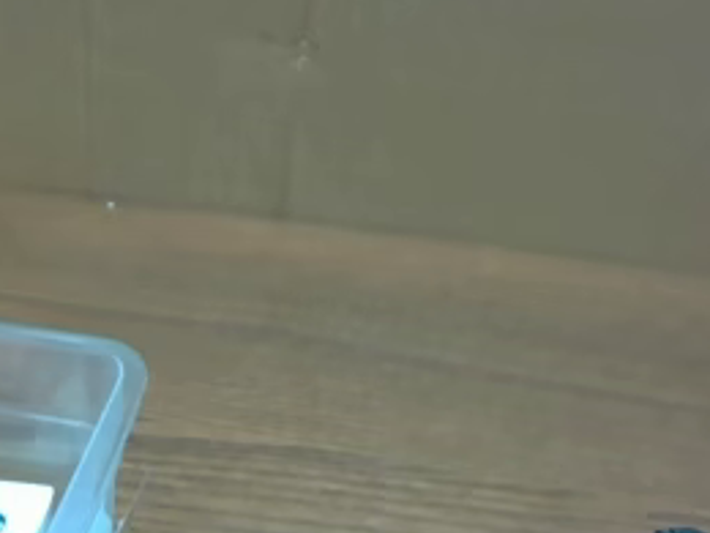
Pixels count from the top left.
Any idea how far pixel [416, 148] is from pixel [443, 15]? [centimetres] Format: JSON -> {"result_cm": 9.0}
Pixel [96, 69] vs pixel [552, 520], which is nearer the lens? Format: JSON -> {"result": "pixel [552, 520]"}
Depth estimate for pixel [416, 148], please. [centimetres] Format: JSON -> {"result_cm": 61.7}
